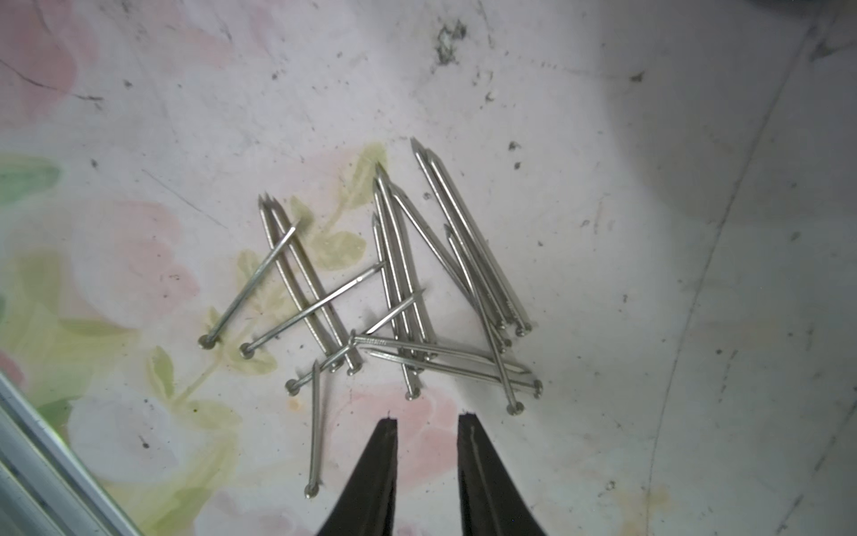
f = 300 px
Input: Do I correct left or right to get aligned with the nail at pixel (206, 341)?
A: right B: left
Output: B
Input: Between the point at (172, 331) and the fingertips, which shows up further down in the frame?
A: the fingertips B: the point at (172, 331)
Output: A
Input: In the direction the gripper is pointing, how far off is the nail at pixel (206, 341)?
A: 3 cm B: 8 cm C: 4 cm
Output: C
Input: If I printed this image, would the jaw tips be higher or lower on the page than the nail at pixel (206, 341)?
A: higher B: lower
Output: B
